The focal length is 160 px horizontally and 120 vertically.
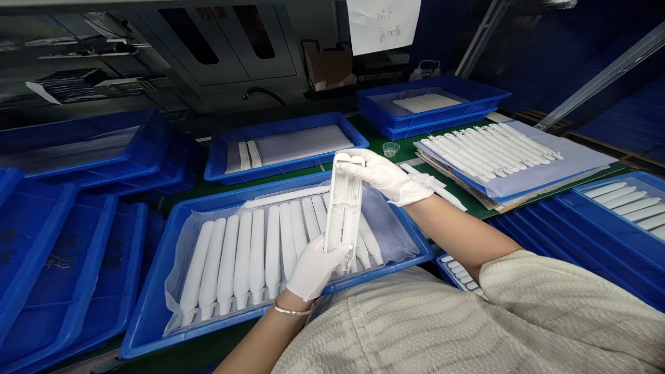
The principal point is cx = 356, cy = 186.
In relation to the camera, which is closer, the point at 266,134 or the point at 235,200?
the point at 235,200

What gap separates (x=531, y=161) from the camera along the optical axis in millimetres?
509

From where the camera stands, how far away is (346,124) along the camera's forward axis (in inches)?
28.14

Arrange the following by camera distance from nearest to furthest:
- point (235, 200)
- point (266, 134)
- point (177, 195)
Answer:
point (235, 200), point (177, 195), point (266, 134)

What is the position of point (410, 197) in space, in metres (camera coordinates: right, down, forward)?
(0.079, 0.021, 0.238)

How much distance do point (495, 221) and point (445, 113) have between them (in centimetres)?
86.6

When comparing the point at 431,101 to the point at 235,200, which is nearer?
the point at 235,200

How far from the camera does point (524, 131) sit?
2.021ft

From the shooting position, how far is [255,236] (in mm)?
420

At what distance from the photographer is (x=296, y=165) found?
0.555 meters

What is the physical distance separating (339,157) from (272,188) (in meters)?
0.368

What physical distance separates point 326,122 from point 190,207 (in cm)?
67.5

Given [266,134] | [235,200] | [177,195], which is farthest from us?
[266,134]

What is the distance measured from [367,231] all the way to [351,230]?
0.124m

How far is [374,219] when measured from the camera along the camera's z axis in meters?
0.447

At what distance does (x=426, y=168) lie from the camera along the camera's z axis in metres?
0.592

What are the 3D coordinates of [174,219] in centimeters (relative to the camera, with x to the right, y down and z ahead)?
(-47.0, 10.9, 41.7)

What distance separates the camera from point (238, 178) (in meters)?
0.528

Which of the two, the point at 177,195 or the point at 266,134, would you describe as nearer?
the point at 177,195

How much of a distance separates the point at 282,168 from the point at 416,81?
3.162 feet

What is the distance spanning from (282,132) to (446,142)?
702mm

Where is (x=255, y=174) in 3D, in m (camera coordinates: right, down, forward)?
(-0.334, -0.053, 0.535)

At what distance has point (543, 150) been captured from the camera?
21.25 inches
